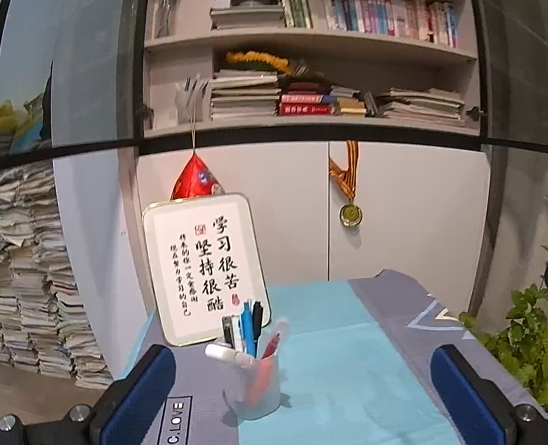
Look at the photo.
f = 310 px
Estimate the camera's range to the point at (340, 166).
The point at (340, 166) has a depth from the camera of 794 mm.

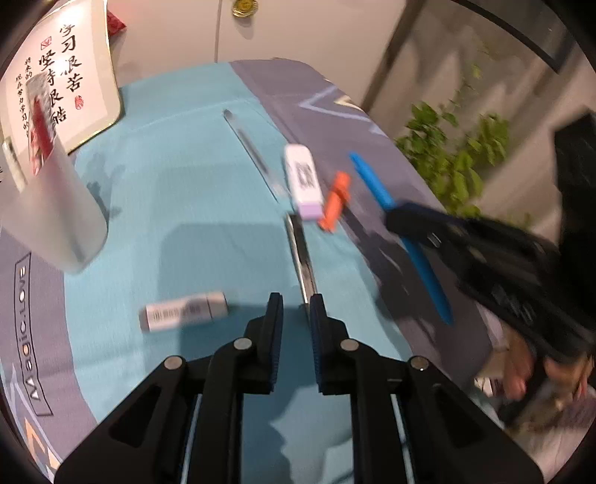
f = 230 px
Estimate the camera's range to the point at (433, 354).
The point at (433, 354) has a depth from the camera of 153 mm.

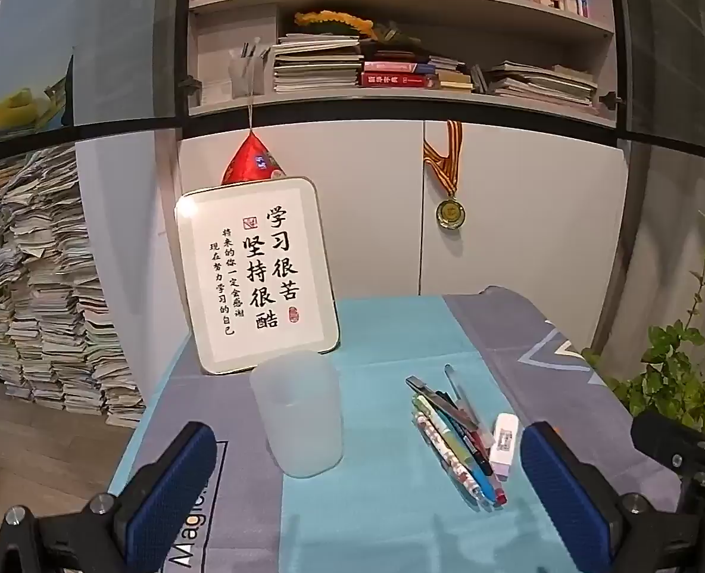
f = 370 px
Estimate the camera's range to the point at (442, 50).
The point at (442, 50) has a depth from the camera of 813 mm.

